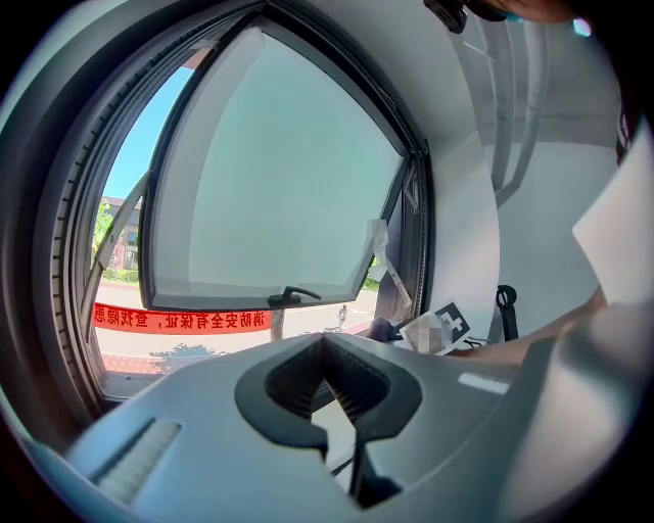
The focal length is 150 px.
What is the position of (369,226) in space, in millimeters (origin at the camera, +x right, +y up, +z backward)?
(201, 152, -680)

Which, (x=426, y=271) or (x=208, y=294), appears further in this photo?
(x=426, y=271)

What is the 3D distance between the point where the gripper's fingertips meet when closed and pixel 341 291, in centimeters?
64.1

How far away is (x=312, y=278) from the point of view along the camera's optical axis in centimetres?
59.1

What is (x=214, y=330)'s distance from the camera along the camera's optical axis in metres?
3.353

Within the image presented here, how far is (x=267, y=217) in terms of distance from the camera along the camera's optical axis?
40.4cm

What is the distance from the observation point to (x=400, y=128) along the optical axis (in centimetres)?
46.3

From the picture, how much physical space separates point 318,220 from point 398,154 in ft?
1.856

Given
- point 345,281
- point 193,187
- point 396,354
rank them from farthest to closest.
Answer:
point 345,281, point 193,187, point 396,354

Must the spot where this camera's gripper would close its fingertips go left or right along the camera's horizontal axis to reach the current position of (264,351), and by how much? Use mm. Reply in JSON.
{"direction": "left", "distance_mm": 43}

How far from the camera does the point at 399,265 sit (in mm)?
676

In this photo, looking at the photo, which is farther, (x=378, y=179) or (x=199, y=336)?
(x=199, y=336)

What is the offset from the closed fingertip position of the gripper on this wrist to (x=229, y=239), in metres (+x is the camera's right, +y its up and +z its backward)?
(-0.257, 0.106, -0.252)

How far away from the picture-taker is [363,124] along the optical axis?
46.7 centimetres

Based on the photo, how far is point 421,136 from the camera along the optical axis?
0.511 meters

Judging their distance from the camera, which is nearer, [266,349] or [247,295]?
[266,349]

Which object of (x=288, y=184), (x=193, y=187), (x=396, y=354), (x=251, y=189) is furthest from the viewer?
(x=288, y=184)

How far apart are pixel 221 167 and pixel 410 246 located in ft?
2.372

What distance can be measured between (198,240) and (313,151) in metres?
0.400

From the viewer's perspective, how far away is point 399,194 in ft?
2.248

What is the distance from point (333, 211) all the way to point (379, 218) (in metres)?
0.290

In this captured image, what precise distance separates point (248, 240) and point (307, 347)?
38.1 cm

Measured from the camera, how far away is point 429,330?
0.606 ft

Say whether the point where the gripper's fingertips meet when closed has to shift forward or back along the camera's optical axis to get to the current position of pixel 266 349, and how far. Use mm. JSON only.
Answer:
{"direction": "back", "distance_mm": 31}

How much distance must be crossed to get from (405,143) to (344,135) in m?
0.322

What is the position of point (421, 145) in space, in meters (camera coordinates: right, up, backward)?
(0.438, 0.522, -0.542)

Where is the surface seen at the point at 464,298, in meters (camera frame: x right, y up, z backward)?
(0.532, -0.150, -0.464)
